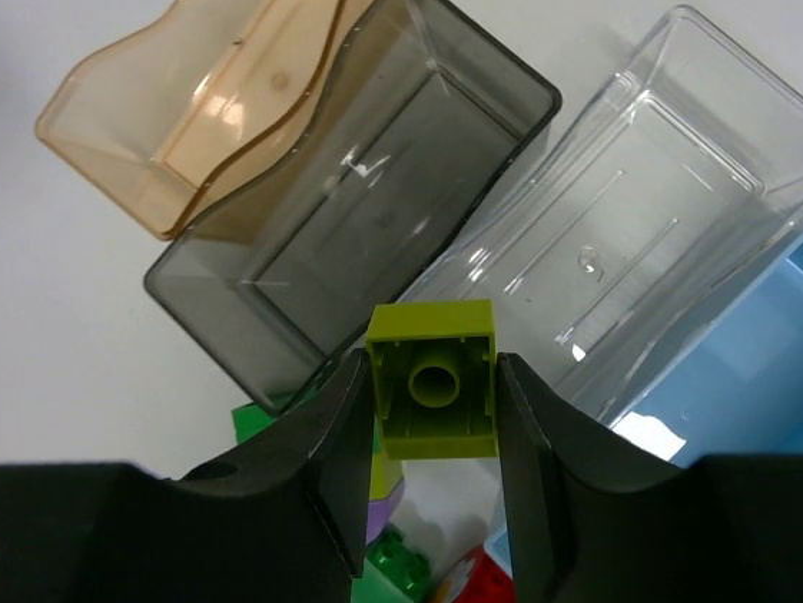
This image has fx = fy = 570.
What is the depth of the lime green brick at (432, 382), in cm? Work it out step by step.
True span ≈ 4.0 cm
Edges: (429, 302), (435, 456)
Span in the image = sqrt((435 - 429)^2 + (456 - 302)^2) = 154 px
Depth = focal length * true span / span in the image = 570 * 4.0 / 154 = 14.8 cm
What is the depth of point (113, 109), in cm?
25.5
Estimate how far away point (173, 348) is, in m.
0.287
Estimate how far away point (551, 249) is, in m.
0.258
